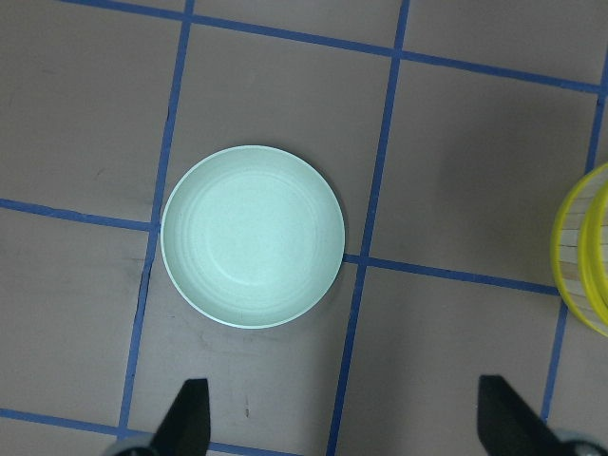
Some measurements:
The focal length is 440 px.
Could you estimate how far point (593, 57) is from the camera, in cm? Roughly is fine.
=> 51 centimeters
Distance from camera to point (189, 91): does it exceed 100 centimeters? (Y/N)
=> N
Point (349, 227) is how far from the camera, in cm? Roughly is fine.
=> 51 centimeters
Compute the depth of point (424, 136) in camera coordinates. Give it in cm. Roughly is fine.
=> 51 centimeters
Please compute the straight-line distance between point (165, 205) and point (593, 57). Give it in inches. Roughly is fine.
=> 21 inches
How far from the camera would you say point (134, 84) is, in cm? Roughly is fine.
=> 50 centimeters
